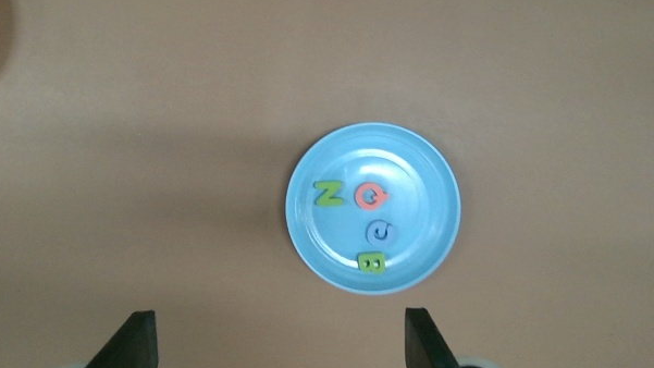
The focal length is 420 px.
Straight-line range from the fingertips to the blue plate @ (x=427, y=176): 36.2 centimeters.
